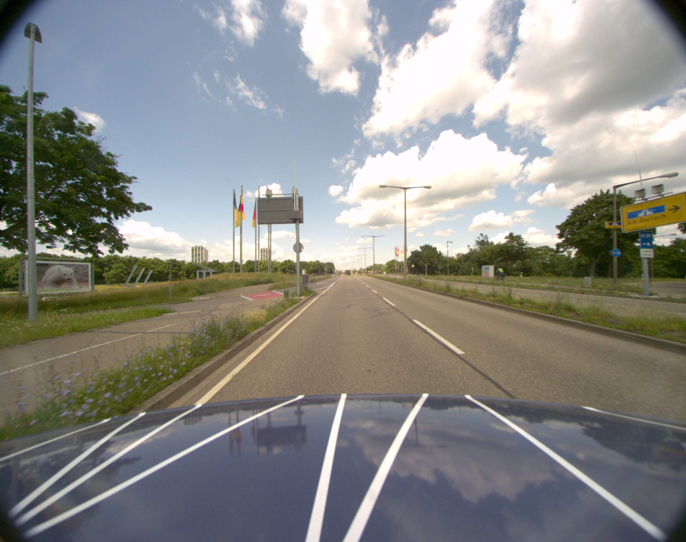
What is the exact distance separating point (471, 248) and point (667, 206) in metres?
68.1

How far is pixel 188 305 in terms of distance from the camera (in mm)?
15464

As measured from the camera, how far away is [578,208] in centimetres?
4077

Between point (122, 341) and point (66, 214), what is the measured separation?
1235cm

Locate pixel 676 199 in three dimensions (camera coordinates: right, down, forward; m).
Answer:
(15.35, -3.44, 11.15)

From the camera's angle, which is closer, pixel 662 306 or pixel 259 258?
pixel 662 306

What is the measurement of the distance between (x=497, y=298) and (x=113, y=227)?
22.6 m

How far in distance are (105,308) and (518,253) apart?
63270 millimetres

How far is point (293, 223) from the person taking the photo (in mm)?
13589

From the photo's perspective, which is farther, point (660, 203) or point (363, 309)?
point (660, 203)

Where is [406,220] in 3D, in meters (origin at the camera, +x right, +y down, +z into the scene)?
(6.72, -5.74, 25.99)

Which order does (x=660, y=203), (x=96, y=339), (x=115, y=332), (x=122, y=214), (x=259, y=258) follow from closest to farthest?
(x=96, y=339), (x=115, y=332), (x=660, y=203), (x=122, y=214), (x=259, y=258)

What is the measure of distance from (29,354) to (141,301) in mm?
13795

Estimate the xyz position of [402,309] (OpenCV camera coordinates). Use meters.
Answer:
(2.36, 1.47, 9.80)

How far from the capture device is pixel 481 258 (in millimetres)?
61233

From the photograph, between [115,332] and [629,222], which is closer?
[115,332]

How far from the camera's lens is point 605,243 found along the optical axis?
38192mm

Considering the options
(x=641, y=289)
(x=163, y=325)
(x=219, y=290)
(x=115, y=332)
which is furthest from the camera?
(x=219, y=290)

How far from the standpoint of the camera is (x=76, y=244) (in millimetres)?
14497

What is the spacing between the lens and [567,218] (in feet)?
133

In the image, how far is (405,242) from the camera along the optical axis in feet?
85.0

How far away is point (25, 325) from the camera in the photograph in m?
7.04

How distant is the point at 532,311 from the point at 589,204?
47.3 meters
